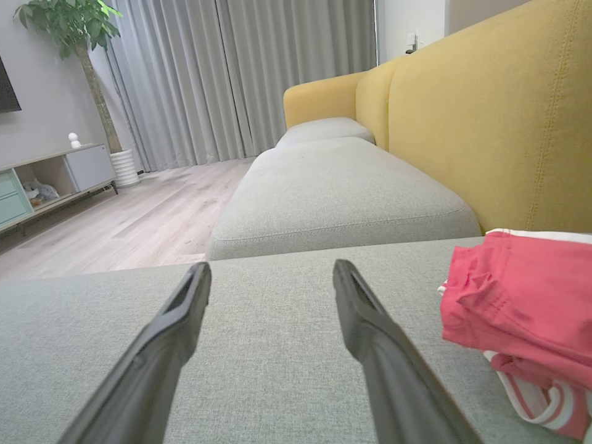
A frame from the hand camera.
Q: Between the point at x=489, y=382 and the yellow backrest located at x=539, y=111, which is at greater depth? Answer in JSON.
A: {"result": "yellow backrest located at x=539, y=111"}
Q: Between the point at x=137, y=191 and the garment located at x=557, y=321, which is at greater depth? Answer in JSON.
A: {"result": "point at x=137, y=191"}
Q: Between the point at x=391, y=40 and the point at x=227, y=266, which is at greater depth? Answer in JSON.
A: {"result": "point at x=391, y=40"}
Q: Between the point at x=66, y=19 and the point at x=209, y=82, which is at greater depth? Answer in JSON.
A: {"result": "point at x=209, y=82"}
